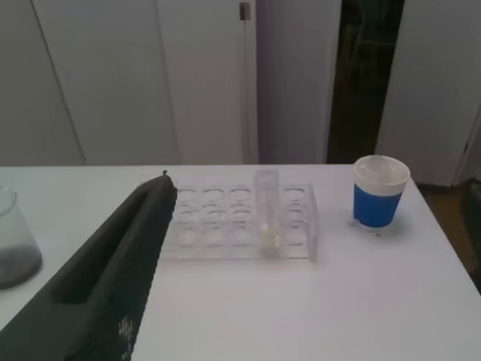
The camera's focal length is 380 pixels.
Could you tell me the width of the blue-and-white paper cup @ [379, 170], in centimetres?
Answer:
6.5
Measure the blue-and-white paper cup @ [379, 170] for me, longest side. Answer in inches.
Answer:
4.0
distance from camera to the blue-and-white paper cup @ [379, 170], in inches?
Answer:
20.3
